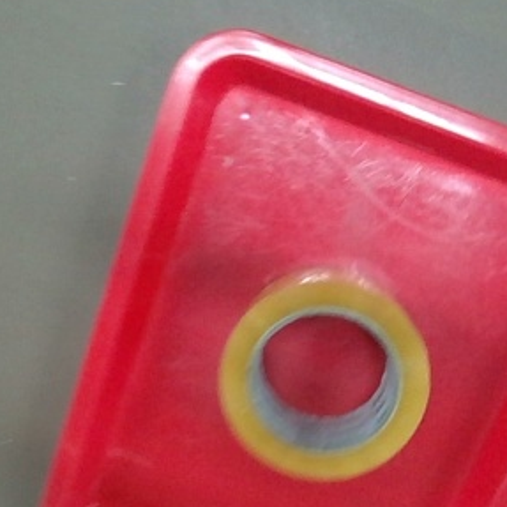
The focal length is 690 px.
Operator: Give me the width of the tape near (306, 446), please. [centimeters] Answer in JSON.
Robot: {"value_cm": 11}
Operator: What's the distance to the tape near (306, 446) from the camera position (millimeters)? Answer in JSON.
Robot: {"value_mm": 382}
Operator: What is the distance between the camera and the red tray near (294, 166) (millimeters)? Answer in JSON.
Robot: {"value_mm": 385}
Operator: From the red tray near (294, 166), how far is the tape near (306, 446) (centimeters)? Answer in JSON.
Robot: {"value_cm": 16}
